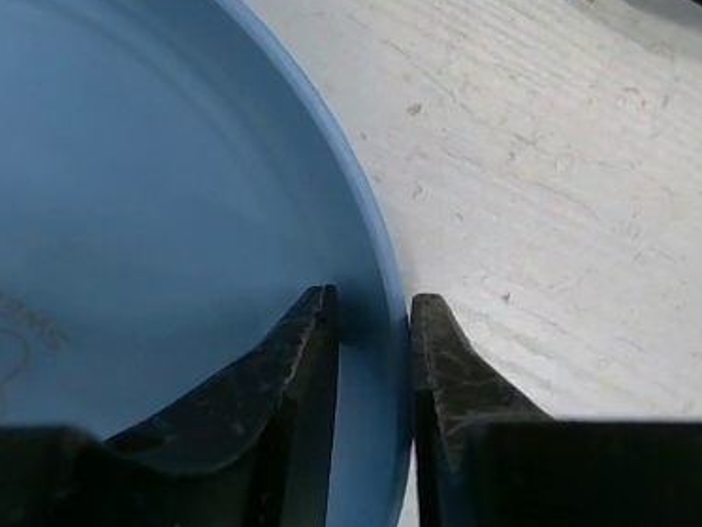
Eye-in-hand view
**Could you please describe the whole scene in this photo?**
A smooth blue dish with a raised, curved rim fills much of the left side, resting on a whitish, scuffed surface with a faint grain. Two dark gripper fingers reach up from the bottom, one on each side of the rim. Part of some faint lettering is visible on the dish at the left edge.

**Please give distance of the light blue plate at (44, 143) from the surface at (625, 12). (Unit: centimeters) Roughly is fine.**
12

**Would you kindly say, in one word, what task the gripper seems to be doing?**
Grasping

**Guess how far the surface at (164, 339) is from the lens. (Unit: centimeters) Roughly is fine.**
16

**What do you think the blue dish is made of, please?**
Probably plastic

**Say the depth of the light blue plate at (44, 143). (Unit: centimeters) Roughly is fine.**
14

